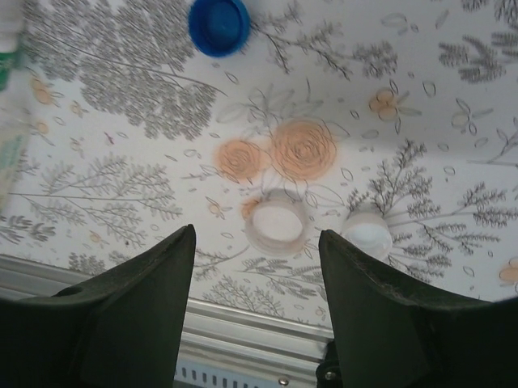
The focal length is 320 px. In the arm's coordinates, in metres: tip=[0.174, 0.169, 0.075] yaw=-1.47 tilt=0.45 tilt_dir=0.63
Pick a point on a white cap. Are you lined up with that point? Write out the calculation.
White cap: at (277, 222)
Spot straight below the gripper: (282, 177)
Offset right in the image ~ -0.001 m
Offset up in the image ~ -0.029 m
Image right, in the arm's axes = (cos(yaw), sin(yaw)) = (cos(-1.47), sin(-1.47)) = (0.101, -0.995)
Image up, in the arm's axes = (-sin(yaw), cos(yaw)) = (0.995, 0.101)
Move = offset right * image right + offset up * image up = -0.001 * (0.101, -0.995) + (-0.029) * (0.995, 0.101) = (-0.029, -0.002) m
Goal = tip + move = (0.174, 0.169) + (-0.029, -0.002) = (0.145, 0.167) m
Length of the move = sqrt((-0.029)**2 + (-0.002)**2) = 0.029 m
Lined up (within 0.02 m)? 0.029 >= 0.02, so no
